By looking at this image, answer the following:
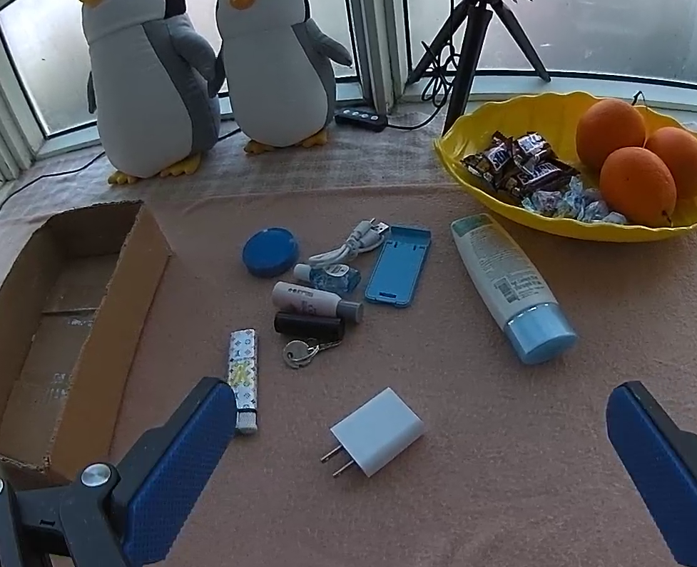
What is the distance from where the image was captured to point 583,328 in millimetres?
286

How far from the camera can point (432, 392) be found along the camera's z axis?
0.28 meters

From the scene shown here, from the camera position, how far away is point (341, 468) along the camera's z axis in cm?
25.7

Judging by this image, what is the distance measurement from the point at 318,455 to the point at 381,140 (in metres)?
0.35

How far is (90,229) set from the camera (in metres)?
0.42

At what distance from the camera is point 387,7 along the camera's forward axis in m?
0.43

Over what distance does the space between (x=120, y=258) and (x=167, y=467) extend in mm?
299

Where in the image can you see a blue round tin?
[270, 251]

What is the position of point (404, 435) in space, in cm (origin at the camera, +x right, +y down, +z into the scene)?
(3.1, 9.0, 24.8)

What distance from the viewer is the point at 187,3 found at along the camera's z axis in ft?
1.56

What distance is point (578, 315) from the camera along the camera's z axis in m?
0.29

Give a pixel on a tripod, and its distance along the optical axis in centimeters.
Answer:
(475, 46), 38.2 centimeters

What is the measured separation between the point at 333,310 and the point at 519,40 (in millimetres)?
370

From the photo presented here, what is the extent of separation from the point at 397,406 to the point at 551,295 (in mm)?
131

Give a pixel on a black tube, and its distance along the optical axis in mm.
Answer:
(309, 325), 320 mm

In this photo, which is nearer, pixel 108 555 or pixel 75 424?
pixel 108 555

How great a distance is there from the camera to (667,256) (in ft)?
1.01

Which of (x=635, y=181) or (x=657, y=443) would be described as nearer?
(x=657, y=443)

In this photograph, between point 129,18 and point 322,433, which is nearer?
point 322,433

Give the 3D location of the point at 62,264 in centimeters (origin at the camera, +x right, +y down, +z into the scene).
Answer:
(-33.6, -1.5, 43.5)

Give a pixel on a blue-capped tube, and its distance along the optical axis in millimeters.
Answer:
(511, 288), 289 millimeters

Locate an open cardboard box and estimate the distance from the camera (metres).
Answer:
(140,260), 0.362 metres

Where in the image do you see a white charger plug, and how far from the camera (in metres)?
[379, 431], 0.251 metres
